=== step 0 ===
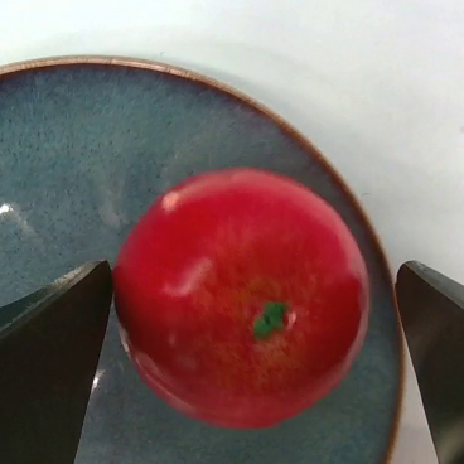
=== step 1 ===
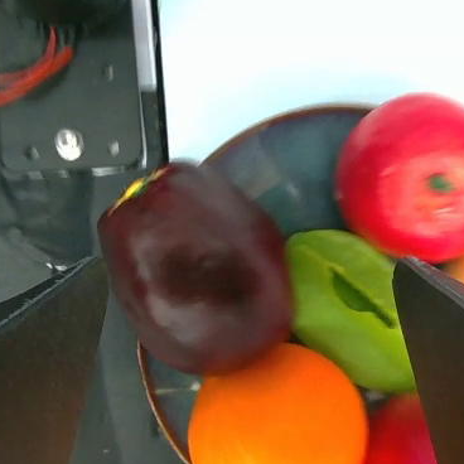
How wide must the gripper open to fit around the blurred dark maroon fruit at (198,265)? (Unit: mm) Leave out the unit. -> 69
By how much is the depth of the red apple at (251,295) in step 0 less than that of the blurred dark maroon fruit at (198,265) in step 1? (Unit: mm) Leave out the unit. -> 56
